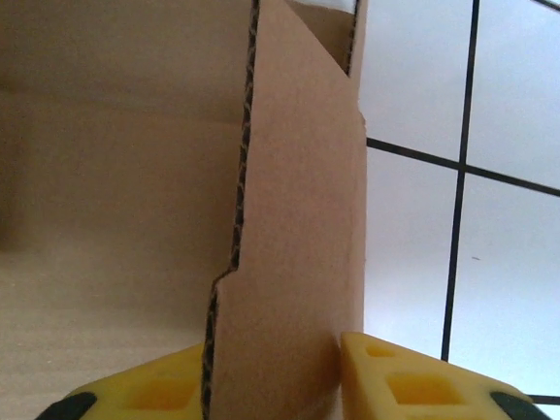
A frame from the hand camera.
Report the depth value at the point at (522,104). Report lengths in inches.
Around 7.5 inches.
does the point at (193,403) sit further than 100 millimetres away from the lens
nope
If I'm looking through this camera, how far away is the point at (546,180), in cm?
Around 19.0 centimetres.
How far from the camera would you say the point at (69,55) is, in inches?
I'd say 5.2 inches.
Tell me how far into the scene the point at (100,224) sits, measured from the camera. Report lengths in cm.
Around 12.9 centimetres.
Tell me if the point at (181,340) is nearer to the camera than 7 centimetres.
nope
